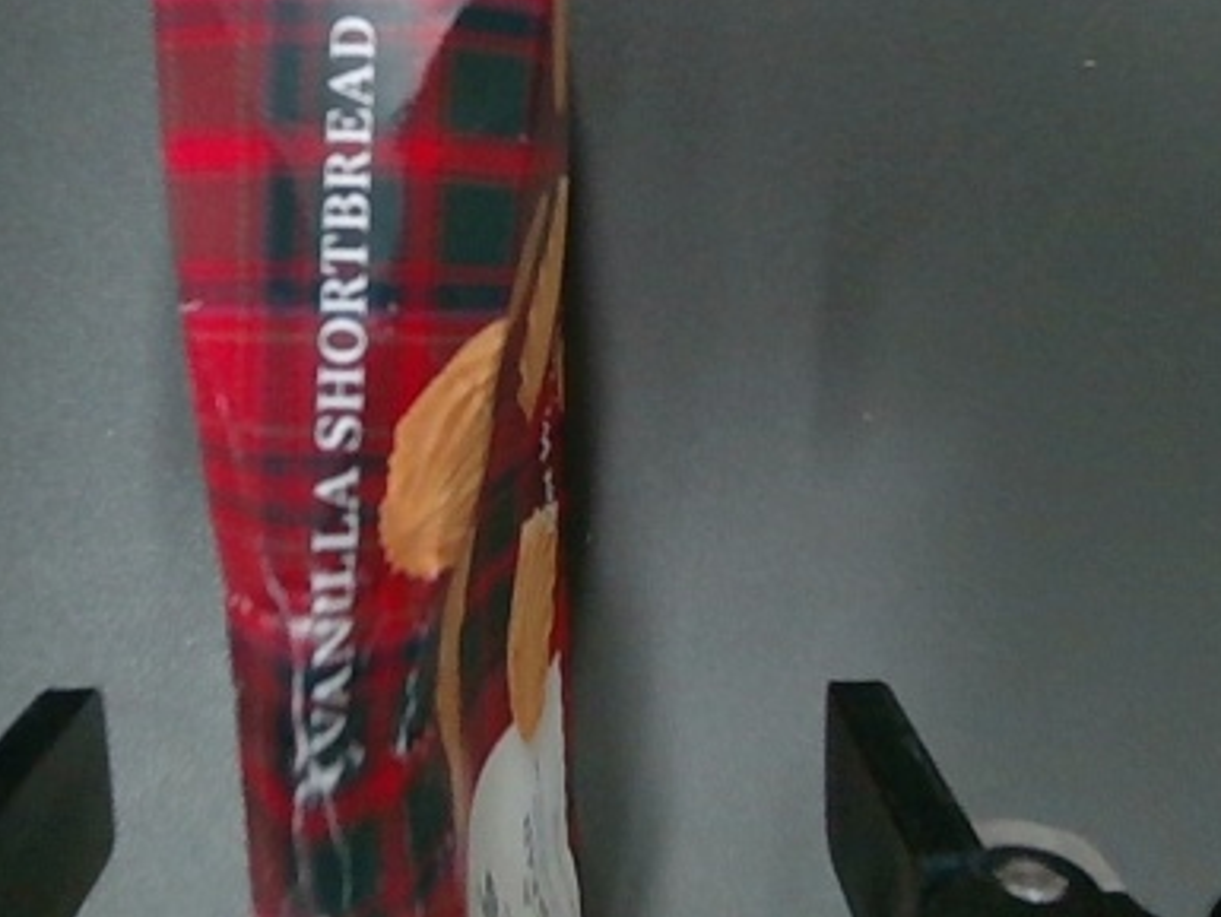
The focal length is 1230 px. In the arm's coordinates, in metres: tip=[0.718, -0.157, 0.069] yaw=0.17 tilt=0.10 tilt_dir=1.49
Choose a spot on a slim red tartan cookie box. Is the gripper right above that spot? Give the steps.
Slim red tartan cookie box: at (378, 382)
Where the gripper would land: (457, 696)
Error right in the image ≈ -0.004 m
Error up in the image ≈ 0.047 m
Image right, in the arm's axes = (cos(yaw), sin(yaw)) = (cos(0.17), sin(0.17)) = (0.986, 0.169)
Image up, in the arm's axes = (-sin(yaw), cos(yaw)) = (-0.169, 0.986)
Move = error right · image right + error up · image up = -0.004 · (0.986, 0.169) + 0.047 · (-0.169, 0.986) = (-0.012, 0.046) m
Goal = tip + move = (0.718, -0.157) + (-0.012, 0.046) = (0.706, -0.111) m
Length of the move = √((-0.012)² + 0.046²) = 0.048 m
Lined up (within 0.02 m)? 0.048 ≥ 0.02, so no
